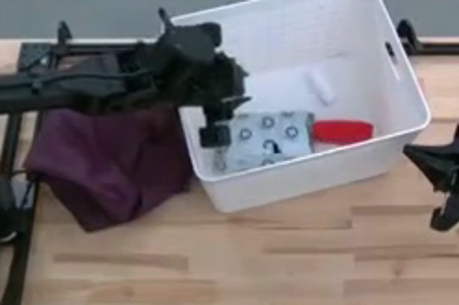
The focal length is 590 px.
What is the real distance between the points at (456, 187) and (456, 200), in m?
0.035
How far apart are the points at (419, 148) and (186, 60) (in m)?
0.374
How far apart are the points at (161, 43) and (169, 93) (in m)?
0.094
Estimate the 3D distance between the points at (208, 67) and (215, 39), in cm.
6.0
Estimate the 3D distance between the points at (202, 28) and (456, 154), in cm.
41.3
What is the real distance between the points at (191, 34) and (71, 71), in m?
0.158
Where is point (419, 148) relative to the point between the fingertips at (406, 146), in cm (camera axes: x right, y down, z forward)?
1.7, 0.3, -0.7
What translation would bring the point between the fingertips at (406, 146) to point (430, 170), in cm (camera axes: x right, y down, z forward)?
3.5, 3.6, -0.2
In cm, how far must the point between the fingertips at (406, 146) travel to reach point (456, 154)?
7.2
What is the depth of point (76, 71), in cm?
74.0
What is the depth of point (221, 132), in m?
0.854
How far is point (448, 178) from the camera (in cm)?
83.4
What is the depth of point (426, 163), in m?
0.864
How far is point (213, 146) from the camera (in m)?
0.863
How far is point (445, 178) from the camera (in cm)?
84.1
